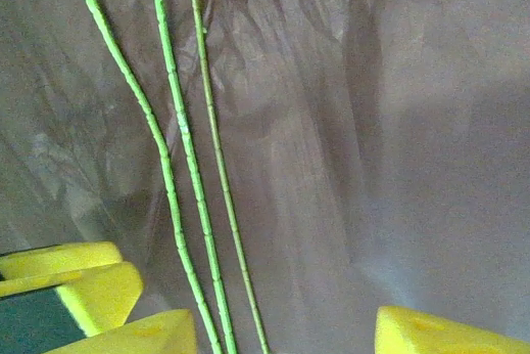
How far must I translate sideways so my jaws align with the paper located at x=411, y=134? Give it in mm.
Right by 61 millimetres

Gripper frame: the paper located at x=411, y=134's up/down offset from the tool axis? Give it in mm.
Up by 10 millimetres

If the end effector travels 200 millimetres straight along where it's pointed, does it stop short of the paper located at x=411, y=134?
Nope

